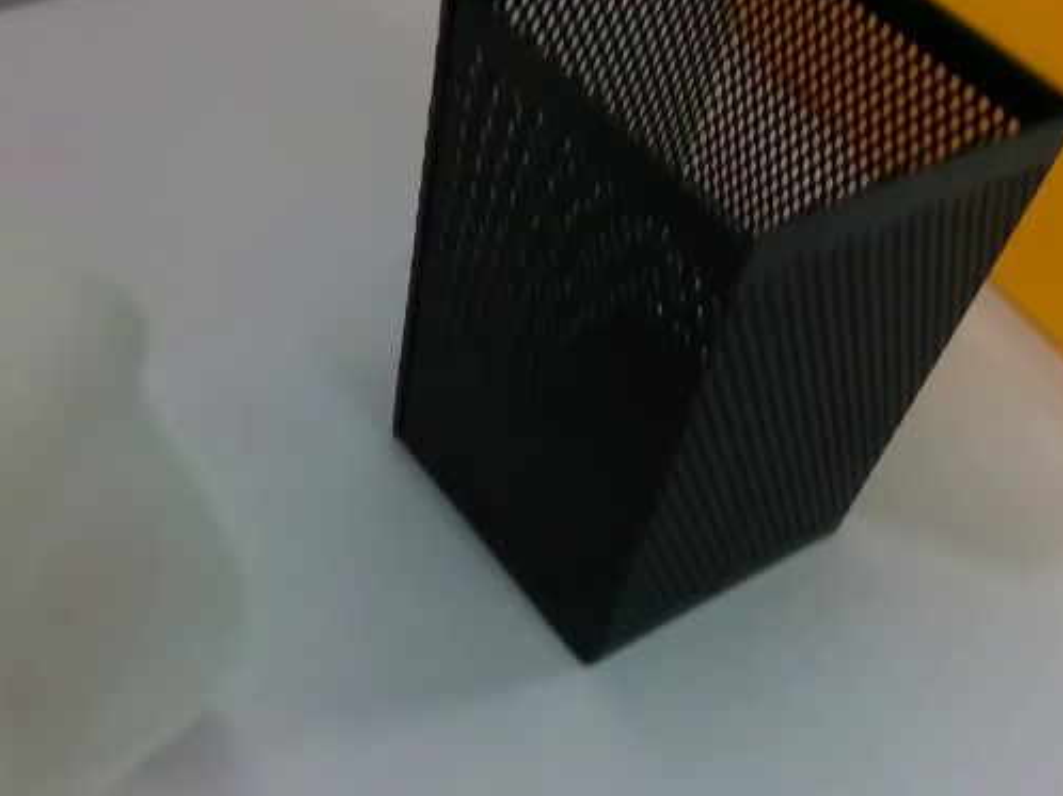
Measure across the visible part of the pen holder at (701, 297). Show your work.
Real span ≈ 9.7 cm
Edge pixels: (411, 280), (945, 343)
Span in the image = √((945 − 411)² + (343 − 280)²) = 538 px
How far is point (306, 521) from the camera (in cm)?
26.3
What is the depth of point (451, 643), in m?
0.25
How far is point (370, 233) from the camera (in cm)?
32.1
